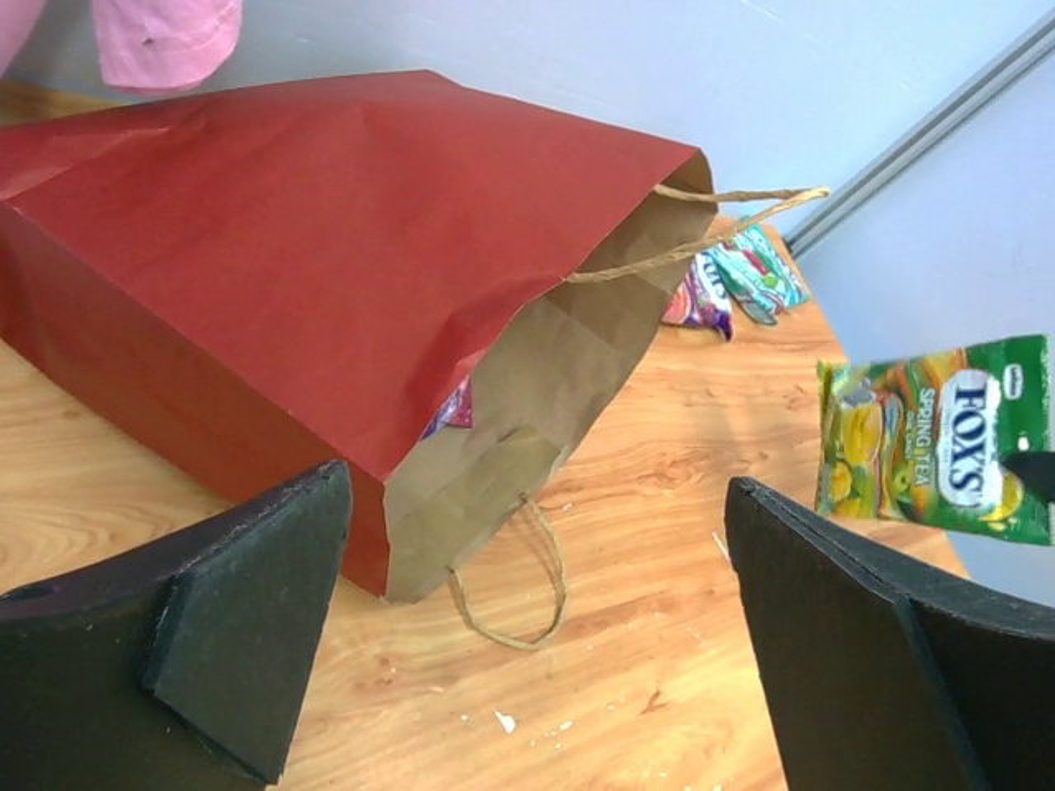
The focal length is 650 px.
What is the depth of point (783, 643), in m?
0.11
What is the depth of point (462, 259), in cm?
27.3
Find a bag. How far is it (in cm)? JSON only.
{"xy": [330, 248], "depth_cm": 27.6}
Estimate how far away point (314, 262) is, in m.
0.27
